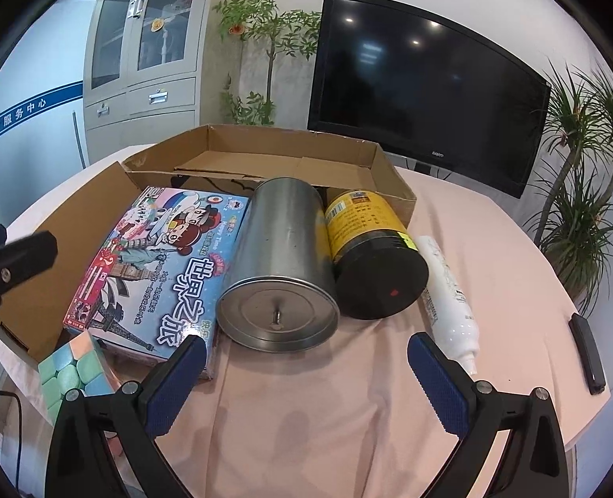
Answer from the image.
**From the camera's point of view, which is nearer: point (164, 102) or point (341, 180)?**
point (341, 180)

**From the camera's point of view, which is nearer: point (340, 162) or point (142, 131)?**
point (340, 162)

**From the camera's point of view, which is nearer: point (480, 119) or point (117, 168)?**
point (117, 168)

